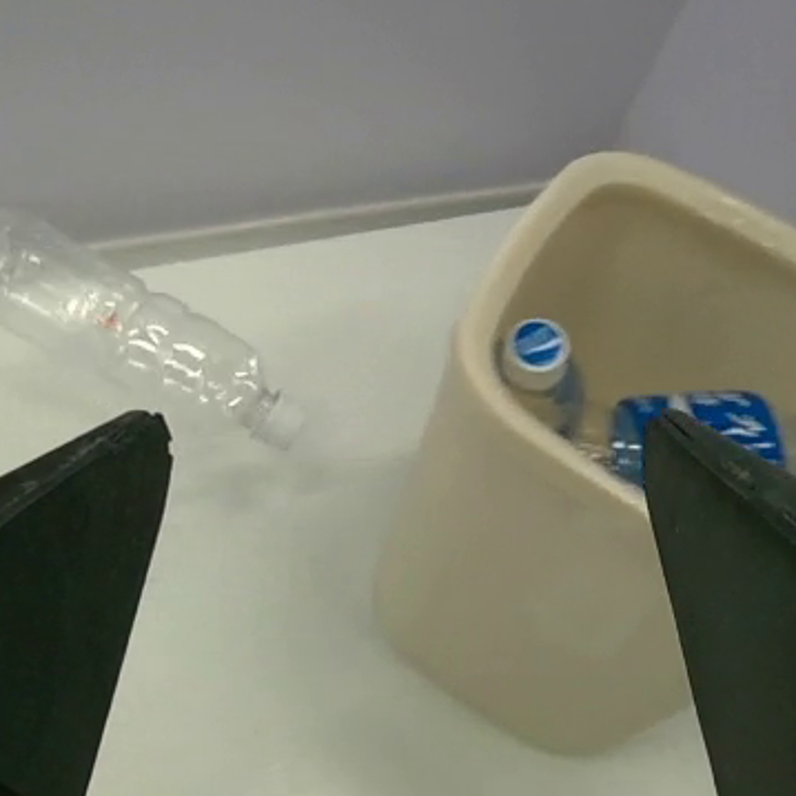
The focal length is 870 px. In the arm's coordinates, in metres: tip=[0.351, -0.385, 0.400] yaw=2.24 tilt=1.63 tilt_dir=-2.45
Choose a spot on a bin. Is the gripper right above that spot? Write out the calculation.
Bin: at (606, 610)
Going straight down, the gripper lands: below the image
Offset right in the image: about 0.128 m
Offset up in the image: about 0.064 m
Image right, in the arm's axes = (cos(yaw), sin(yaw)) = (cos(2.24), sin(2.24)) = (-0.620, 0.784)
Image up, in the arm's axes = (-sin(yaw), cos(yaw)) = (-0.784, -0.620)
Move = offset right * image right + offset up * image up = 0.128 * (-0.620, 0.784) + 0.064 * (-0.784, -0.620) = (-0.130, 0.061) m
Goal = tip + move = (0.351, -0.385) + (-0.130, 0.061) = (0.221, -0.324) m
Distance to move = sqrt((-0.130)^2 + 0.061^2) = 0.144 m
Lined up (within 0.02 m)? 0.144 >= 0.02, so no
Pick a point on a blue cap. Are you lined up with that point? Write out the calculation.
Blue cap: at (539, 344)
Going straight down, the gripper lands: below the image
Offset right in the image: about 0.101 m
Offset up in the image: about 0.180 m
Image right, in the arm's axes = (cos(yaw), sin(yaw)) = (cos(2.24), sin(2.24)) = (-0.620, 0.784)
Image up, in the arm's axes = (-sin(yaw), cos(yaw)) = (-0.784, -0.620)
Move = offset right * image right + offset up * image up = 0.101 * (-0.620, 0.784) + 0.180 * (-0.784, -0.620) = (-0.204, -0.032) m
Goal = tip + move = (0.351, -0.385) + (-0.204, -0.032) = (0.147, -0.417) m
Distance to move = sqrt((-0.204)^2 + (-0.032)^2) = 0.206 m
Lined up (within 0.02 m)? 0.206 >= 0.02, so no
